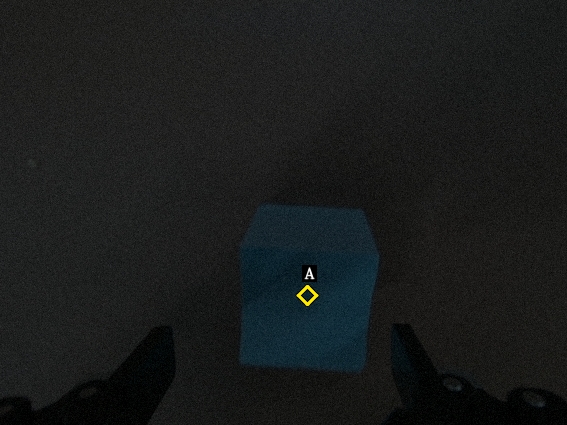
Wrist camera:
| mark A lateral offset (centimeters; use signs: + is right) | 1.1 |
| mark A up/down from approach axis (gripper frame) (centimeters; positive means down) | -2.4 |
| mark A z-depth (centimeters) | 14.4 |
